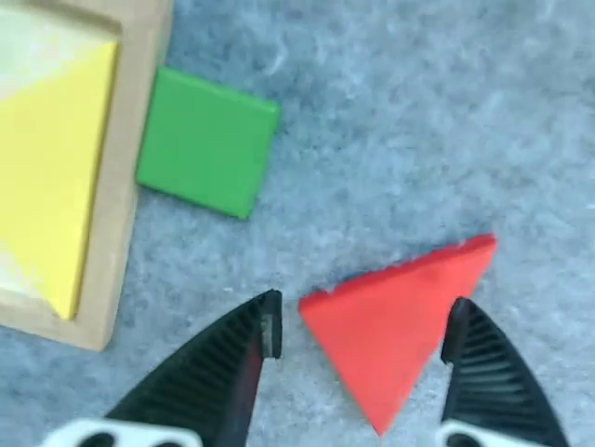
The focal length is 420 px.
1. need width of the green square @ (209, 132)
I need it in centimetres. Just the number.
3.5
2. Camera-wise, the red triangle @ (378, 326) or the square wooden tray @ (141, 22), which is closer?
square wooden tray
